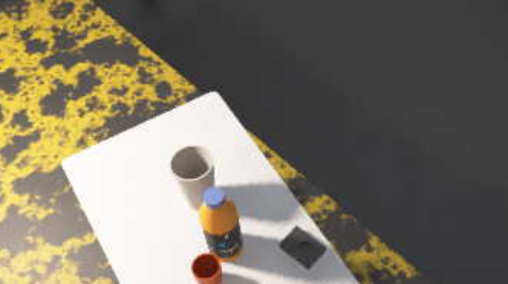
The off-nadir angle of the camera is 37 degrees.
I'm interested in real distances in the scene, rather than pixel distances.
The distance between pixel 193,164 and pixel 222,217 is 0.165 metres.
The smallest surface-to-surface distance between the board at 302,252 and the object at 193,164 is 0.142 metres.
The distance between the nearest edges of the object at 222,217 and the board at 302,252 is 0.059 metres.
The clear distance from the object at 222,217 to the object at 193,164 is 0.041 metres.
